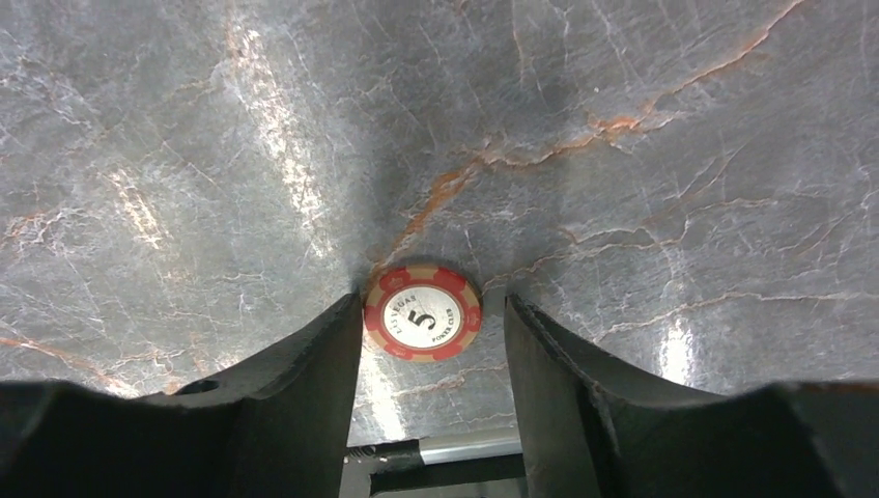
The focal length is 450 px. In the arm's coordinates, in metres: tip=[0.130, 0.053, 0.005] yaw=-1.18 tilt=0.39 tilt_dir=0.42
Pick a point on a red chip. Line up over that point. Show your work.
Red chip: at (422, 311)
Going straight down, the gripper lands at: (432, 300)
Error right in the image ≈ -0.003 m
Error up in the image ≈ -0.004 m
Image right, in the arm's axes = (cos(yaw), sin(yaw)) = (cos(-1.18), sin(-1.18)) = (0.381, -0.925)
Image up, in the arm's axes = (-sin(yaw), cos(yaw)) = (0.925, 0.381)
Move = error right × image right + error up × image up = -0.003 × (0.381, -0.925) + (-0.004) × (0.925, 0.381) = (-0.005, 0.001) m
New position = tip + move = (0.130, 0.053) + (-0.005, 0.001) = (0.125, 0.054) m
Length of the move = √((-0.005)² + 0.001²) = 0.005 m
Lined up to begin with (within 0.02 m)? 0.005 < 0.02, so yes
